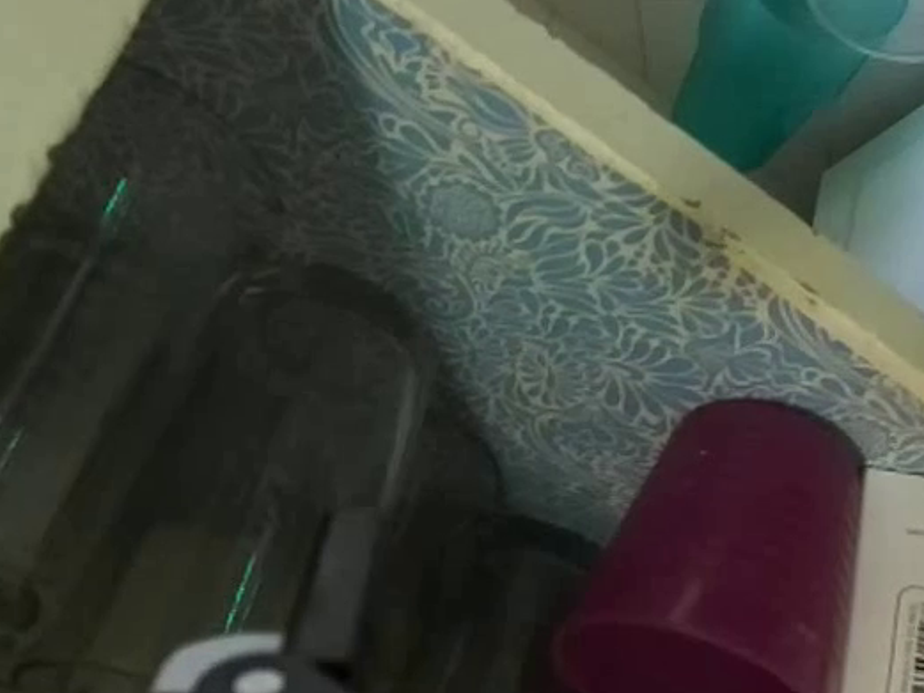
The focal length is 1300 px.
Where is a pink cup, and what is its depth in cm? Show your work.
Pixel: (696, 653)
Edge pixels: (614, 538), (847, 615)
Size in pixels = √((847 - 614)² + (615 - 538)²) = 245 px
Actual size ≈ 6.6 cm
Depth = focal length × actual size / size in pixels = 1300 × 6.6 / 245 = 35.0 cm
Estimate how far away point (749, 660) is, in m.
0.336
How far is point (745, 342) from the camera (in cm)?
35.6
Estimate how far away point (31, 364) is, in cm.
30.9
